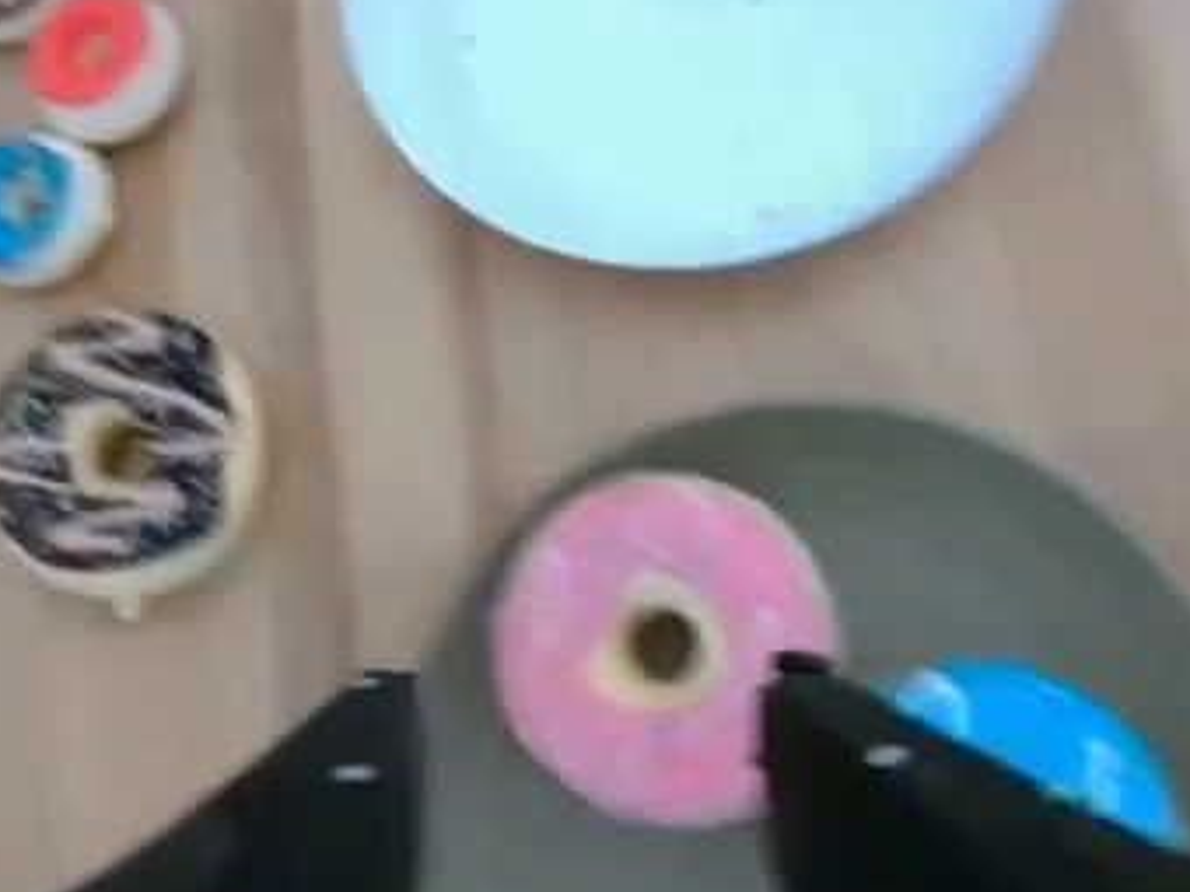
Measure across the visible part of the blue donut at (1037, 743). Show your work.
Physical size ≈ 5.8 cm
Edges: (932, 666), (1177, 800)
Apparent size = √((1177 − 932)² + (800 − 666)²) = 279 px
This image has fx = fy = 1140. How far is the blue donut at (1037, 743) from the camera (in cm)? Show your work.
Distance = focal length × physical size ÷ apparent size = 1140 × 5.8 ÷ 279 = 23.7 cm
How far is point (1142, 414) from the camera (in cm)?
28.4
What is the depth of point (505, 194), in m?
0.321
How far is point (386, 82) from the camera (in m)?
0.334
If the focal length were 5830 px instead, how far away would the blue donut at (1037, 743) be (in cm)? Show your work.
Distance = focal length × physical size ÷ apparent size = 5830 × 5.8 ÷ 279 = 121.2 cm
